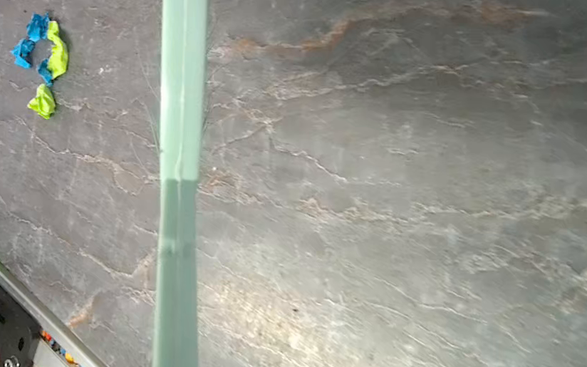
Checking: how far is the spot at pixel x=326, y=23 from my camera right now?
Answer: 0.298 metres
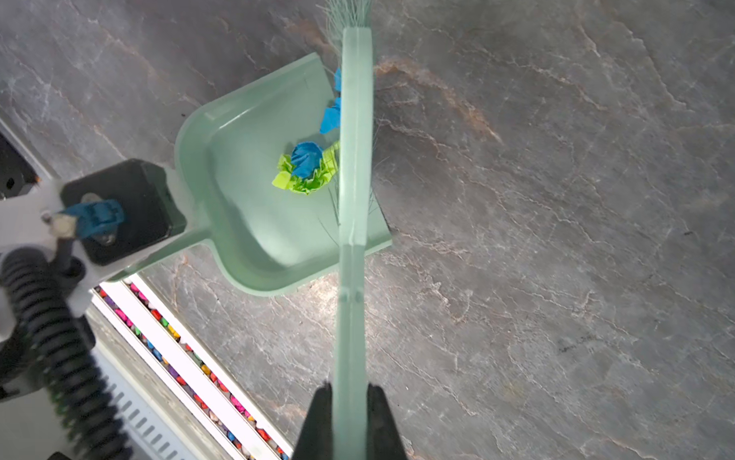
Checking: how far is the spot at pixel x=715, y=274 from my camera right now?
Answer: 0.258 metres
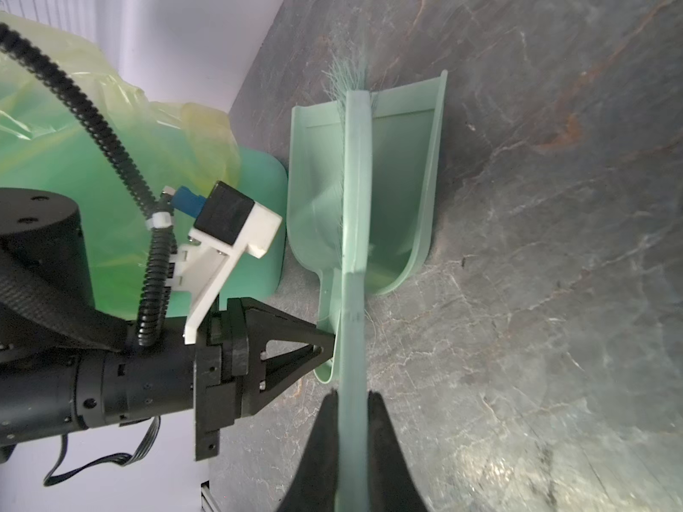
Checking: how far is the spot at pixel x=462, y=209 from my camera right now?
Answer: 0.172 metres
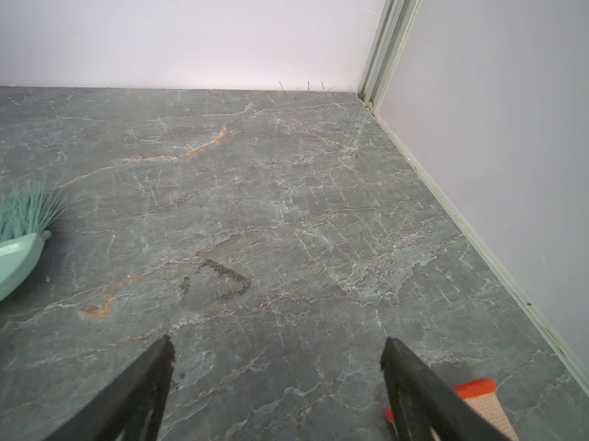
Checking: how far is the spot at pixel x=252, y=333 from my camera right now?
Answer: 0.164 metres
